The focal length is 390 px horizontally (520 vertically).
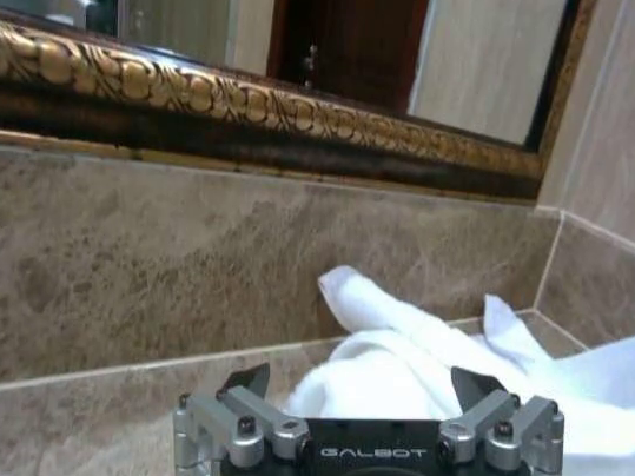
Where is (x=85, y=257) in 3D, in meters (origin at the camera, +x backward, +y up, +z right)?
(-0.236, -0.009, -0.137)

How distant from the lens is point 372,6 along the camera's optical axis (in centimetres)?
101.9

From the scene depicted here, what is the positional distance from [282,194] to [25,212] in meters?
0.149

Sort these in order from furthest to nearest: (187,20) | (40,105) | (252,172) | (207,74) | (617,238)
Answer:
(187,20)
(617,238)
(252,172)
(207,74)
(40,105)

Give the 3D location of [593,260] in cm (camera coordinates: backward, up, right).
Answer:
(-46.5, -2.2, 35.4)

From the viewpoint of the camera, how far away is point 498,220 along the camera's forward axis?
0.417 metres

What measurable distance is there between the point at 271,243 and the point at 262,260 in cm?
1.2

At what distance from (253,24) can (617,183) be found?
1294mm

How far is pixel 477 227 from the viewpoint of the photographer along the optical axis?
40.2 centimetres

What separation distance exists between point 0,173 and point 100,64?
0.216 ft

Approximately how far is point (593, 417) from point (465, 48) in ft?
1.805

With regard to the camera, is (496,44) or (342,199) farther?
(496,44)

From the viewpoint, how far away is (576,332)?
1.562 feet

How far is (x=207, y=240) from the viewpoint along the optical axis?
0.880 feet

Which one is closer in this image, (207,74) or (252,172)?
(207,74)

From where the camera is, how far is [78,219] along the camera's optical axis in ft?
0.751

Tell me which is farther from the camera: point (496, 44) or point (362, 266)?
point (496, 44)

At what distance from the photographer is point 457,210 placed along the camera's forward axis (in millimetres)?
380

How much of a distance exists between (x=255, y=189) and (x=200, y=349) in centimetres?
10.0

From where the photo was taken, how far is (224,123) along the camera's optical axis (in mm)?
247

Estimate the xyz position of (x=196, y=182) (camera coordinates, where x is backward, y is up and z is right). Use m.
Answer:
(-0.254, 0.027, -0.078)

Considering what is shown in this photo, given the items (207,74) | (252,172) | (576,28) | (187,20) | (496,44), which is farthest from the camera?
(187,20)

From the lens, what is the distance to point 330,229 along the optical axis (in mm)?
313
